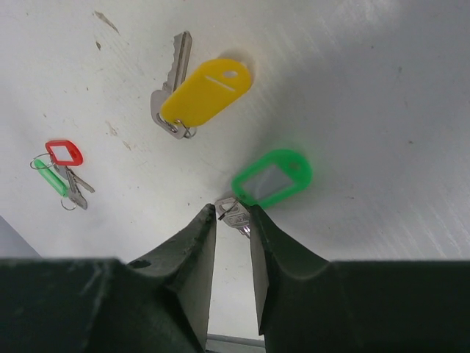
<question>Teleop here, how wide is the green tag located at (x=281, y=173) so I can set the jaws, in inches?</question>
<answer>Roughly 0.9 inches</answer>
<question>Estimate the distance between the camera and the red tag located at (x=64, y=152). Use inches.</question>
<answer>Roughly 9.2 inches</answer>
<question>Depth of the yellow tag located at (x=219, y=81) from the viewer, in inches?</question>
<answer>Roughly 4.3 inches</answer>
